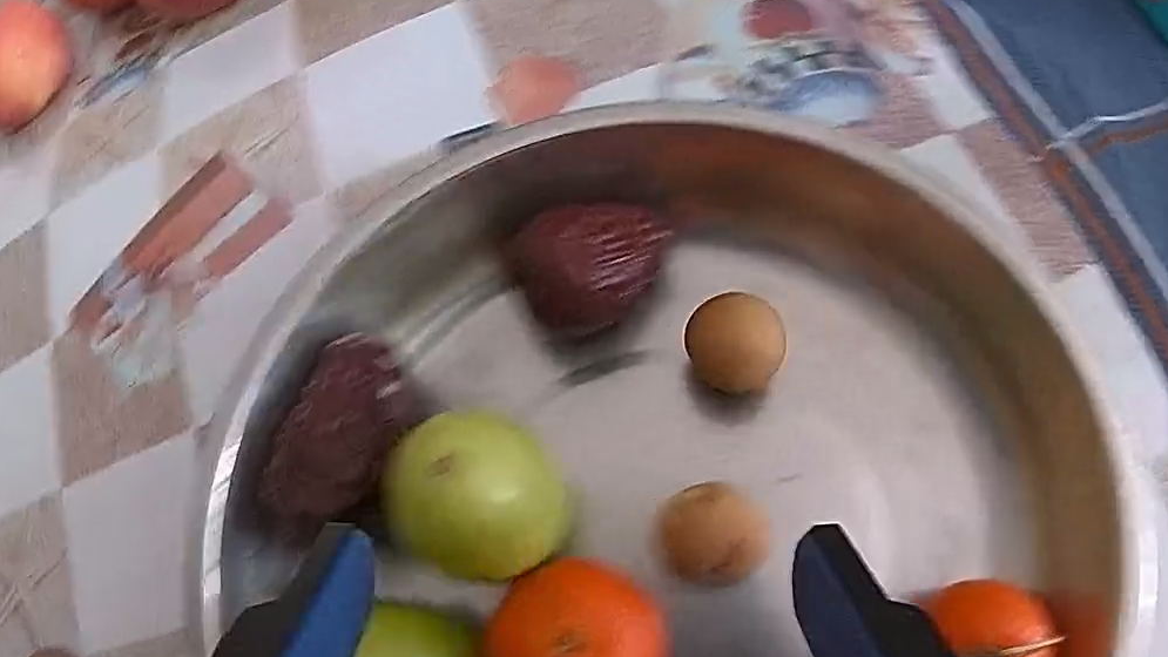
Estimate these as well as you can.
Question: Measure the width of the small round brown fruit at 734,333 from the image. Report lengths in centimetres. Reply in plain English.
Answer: Side to side, the width of the small round brown fruit at 734,333 is about 2.5cm.

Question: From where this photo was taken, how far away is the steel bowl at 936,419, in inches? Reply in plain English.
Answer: Seen from the camera, the steel bowl at 936,419 lies at a depth of 6.6in.

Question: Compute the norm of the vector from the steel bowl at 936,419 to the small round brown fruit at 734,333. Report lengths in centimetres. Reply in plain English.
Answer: The steel bowl at 936,419 and the small round brown fruit at 734,333 sit about 5.9cm from each other.

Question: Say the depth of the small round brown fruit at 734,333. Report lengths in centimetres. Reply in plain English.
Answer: Relative to the camera, the small round brown fruit at 734,333 sits at a depth of 16.9cm.

